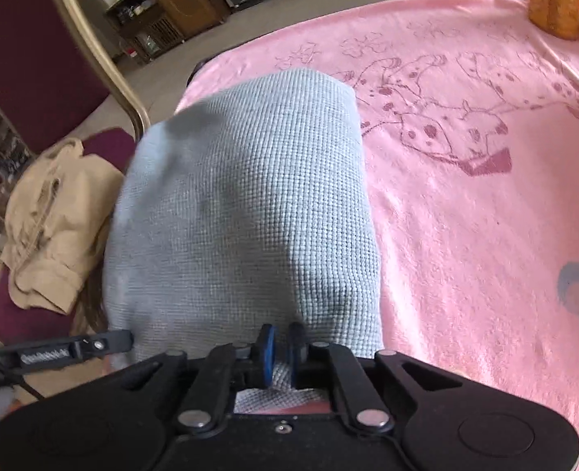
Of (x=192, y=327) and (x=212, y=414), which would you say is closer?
(x=212, y=414)

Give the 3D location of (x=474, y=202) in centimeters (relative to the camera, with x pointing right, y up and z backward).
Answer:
(13.6, 2.7, -19.3)

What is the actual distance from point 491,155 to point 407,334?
0.525ft

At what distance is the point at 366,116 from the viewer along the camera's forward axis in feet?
0.824

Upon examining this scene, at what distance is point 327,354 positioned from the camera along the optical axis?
90 millimetres

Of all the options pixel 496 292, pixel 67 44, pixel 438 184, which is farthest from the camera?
pixel 67 44

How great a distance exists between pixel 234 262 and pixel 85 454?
0.110 metres

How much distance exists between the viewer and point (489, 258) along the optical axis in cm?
16.8

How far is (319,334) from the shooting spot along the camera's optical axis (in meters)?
0.119

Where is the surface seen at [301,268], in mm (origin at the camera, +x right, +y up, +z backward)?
(5, -13, -124)

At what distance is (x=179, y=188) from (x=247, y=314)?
0.085 meters

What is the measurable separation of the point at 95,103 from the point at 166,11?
1.911 m

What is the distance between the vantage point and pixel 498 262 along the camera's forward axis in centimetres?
16.5

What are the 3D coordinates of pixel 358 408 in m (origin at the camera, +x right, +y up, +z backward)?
(0.015, -0.036, -0.056)

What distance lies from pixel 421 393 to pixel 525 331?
146mm

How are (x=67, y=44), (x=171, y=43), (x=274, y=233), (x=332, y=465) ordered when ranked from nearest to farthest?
(x=332, y=465) → (x=274, y=233) → (x=67, y=44) → (x=171, y=43)

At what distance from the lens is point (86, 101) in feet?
1.332

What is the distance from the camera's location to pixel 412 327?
0.162 metres

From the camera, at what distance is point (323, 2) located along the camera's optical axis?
149.4 cm

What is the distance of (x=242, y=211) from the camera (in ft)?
0.468

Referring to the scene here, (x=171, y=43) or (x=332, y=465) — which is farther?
(x=171, y=43)

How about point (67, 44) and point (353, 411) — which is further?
point (67, 44)

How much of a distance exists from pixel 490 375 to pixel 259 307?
0.464 feet
